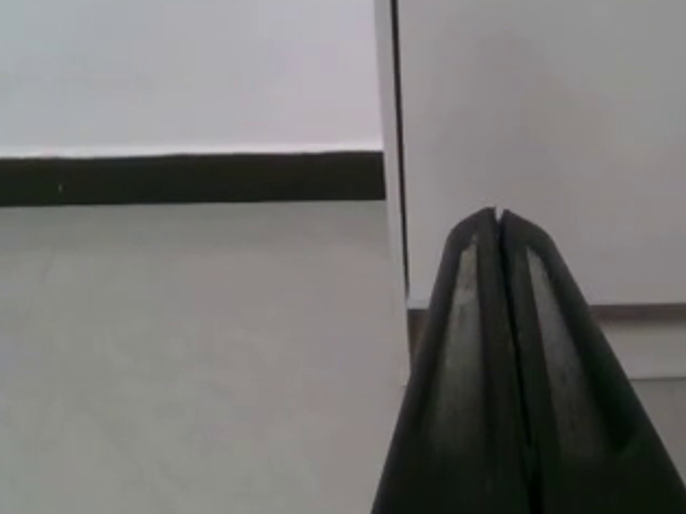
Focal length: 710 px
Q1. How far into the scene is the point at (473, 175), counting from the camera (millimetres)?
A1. ~491 mm

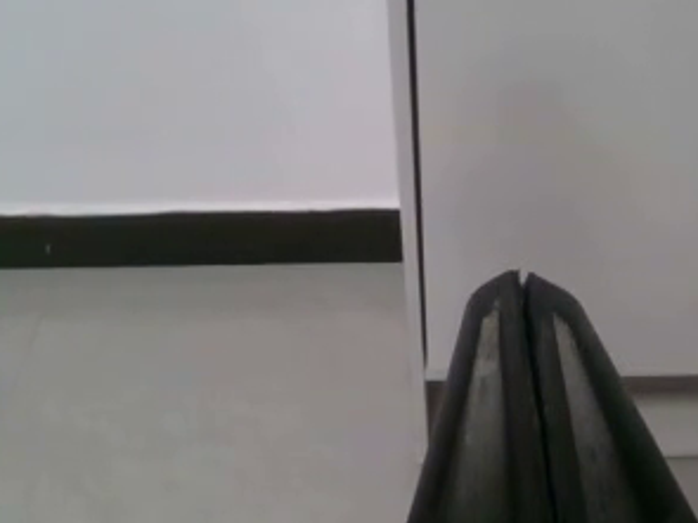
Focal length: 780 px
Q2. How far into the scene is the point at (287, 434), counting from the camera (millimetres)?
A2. ~751 mm

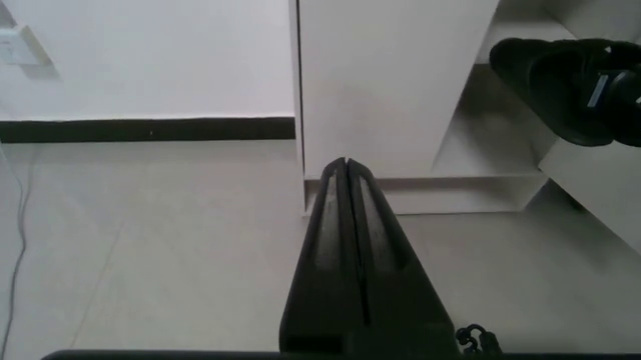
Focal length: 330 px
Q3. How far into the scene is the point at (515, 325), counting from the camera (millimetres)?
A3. ~632 mm

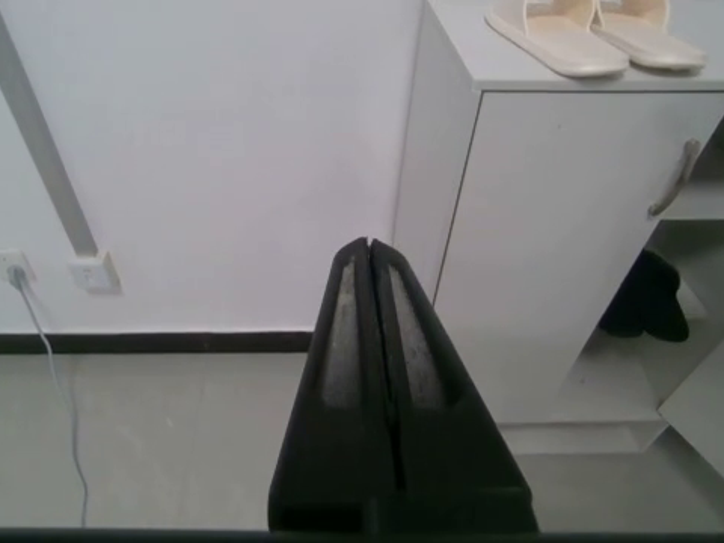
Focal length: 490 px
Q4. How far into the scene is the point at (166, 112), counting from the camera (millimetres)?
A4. ~760 mm

